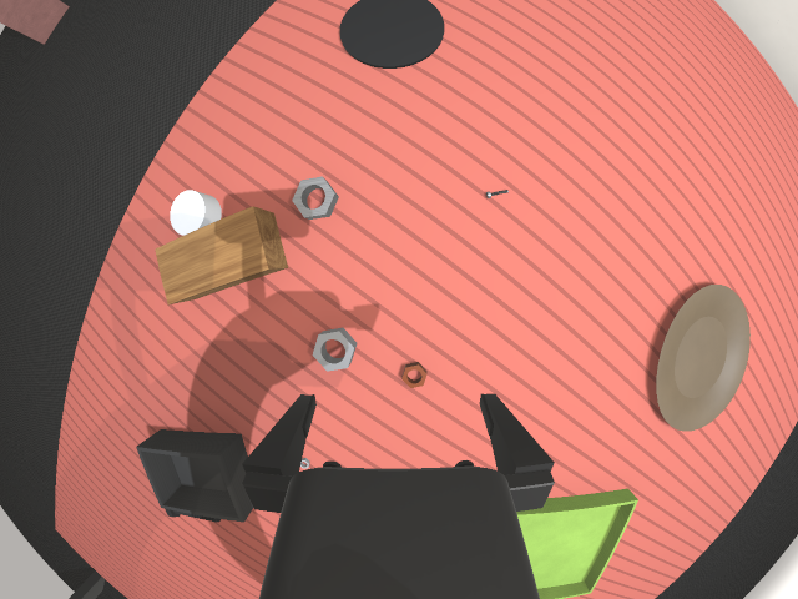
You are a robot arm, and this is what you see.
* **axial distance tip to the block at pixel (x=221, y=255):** 139 mm
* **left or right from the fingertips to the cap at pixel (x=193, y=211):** left
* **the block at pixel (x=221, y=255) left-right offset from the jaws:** 140 mm left
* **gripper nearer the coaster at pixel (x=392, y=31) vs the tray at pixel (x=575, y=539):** the coaster
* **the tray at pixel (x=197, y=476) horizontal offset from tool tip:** 232 mm left
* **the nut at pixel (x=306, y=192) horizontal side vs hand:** left
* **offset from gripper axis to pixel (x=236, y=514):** 164 mm left and 221 mm down
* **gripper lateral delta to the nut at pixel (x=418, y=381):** 18 mm right
